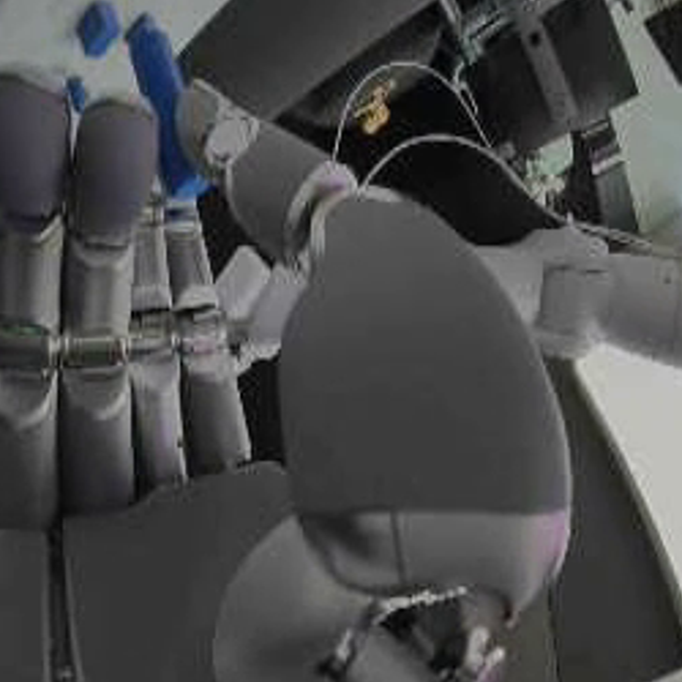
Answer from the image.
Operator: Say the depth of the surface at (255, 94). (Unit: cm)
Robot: About 45.0 cm.
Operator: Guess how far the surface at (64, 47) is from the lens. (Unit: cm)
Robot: About 13.5 cm.
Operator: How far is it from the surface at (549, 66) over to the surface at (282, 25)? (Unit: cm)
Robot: About 98.2 cm.
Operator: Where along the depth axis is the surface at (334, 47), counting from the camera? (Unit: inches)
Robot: About 18.6 in.
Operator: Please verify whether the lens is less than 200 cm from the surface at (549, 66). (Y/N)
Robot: Y.
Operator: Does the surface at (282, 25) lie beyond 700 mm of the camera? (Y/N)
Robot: N.
